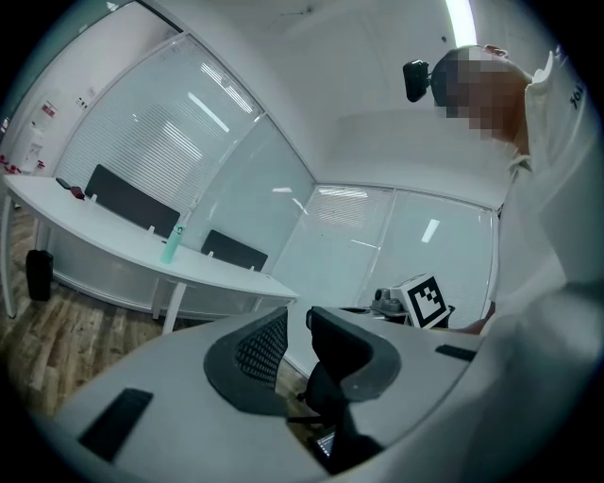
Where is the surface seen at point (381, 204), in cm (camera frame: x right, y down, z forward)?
(97.1, -41.6, 156.3)

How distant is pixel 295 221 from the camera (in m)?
2.101

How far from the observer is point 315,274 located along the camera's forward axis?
164.2cm

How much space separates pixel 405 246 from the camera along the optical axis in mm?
1266

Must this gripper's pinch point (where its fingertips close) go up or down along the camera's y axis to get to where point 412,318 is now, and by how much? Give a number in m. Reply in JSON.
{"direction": "down", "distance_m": 0.053}

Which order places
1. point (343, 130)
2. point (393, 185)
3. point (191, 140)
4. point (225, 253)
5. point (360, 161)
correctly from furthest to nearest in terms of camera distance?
point (343, 130) > point (360, 161) > point (393, 185) > point (225, 253) > point (191, 140)

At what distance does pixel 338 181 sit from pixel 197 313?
98.54 inches

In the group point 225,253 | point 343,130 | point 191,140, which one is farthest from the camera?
point 343,130

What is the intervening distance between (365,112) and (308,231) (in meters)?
2.726

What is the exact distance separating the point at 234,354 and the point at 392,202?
1.891 meters

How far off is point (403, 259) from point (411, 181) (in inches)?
39.97

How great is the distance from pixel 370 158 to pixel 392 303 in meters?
2.360

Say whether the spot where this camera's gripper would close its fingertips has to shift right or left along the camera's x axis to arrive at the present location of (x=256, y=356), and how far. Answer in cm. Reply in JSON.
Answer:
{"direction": "left", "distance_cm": 3.6}

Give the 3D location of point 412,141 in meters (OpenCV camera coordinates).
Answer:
(1.748, -1.533, 1.627)

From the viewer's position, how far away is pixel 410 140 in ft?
5.439

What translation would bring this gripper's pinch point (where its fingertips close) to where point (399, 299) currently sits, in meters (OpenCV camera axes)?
(0.134, 0.035, 0.063)

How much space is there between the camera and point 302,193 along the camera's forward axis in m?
2.069

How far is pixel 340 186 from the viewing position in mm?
1981

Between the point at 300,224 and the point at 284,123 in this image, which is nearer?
the point at 284,123

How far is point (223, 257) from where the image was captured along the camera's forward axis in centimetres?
133.8

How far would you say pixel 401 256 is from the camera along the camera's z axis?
1256 millimetres

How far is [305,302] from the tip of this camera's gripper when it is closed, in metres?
1.610

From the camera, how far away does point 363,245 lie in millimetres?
1491

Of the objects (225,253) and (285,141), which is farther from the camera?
(285,141)

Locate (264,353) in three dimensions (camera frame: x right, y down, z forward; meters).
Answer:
(-0.025, 0.078, 0.080)

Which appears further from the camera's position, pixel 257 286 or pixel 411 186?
pixel 411 186

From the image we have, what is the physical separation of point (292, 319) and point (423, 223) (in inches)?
71.94
